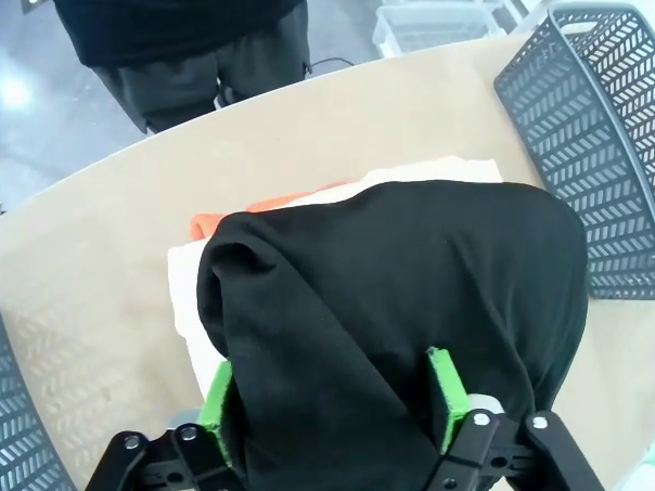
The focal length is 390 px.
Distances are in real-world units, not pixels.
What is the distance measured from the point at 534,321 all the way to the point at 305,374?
9.7 cm

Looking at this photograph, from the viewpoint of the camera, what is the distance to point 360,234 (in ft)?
0.402

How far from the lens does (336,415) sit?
11.3 cm

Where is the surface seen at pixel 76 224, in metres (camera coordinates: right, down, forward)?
(-0.218, -0.018, 0.292)

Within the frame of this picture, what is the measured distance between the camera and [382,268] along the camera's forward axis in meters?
0.122

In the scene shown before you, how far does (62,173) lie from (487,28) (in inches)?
68.75

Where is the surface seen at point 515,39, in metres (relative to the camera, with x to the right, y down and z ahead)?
(0.234, -0.257, 0.402)

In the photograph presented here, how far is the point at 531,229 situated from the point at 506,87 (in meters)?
0.295

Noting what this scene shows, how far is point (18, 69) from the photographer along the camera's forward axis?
1.136 m

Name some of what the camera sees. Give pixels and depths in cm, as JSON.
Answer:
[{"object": "black bottoms", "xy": [420, 276], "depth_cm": 12.6}]

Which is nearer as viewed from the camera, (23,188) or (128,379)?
(128,379)

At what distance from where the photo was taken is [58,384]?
0.268 metres

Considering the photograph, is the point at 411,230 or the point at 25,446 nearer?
the point at 411,230

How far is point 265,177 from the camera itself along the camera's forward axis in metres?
0.326

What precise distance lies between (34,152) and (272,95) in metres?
1.287

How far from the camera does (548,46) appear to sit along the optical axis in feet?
0.917

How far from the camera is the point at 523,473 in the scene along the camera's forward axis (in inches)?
3.35

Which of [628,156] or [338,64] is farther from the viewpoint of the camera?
[338,64]
